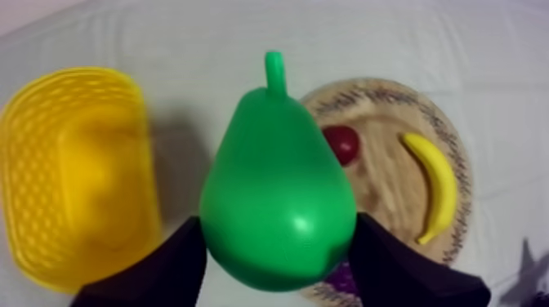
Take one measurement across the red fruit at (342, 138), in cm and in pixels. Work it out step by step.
Real size ~ 4.6 cm
Opposite edges: (335, 125), (354, 159)
Size in the image = sqrt((354 - 335)**2 + (159 - 125)**2) = 39 px
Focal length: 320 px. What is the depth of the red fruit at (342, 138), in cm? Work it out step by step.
Depth = focal length * real size / size in the image = 320 * 4.6 / 39 = 37.7 cm
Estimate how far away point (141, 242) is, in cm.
36.9
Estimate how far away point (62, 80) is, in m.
0.282
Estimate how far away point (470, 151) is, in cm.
44.0
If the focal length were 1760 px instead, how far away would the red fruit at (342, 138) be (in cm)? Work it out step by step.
Depth = focal length * real size / size in the image = 1760 * 4.6 / 39 = 207.6 cm
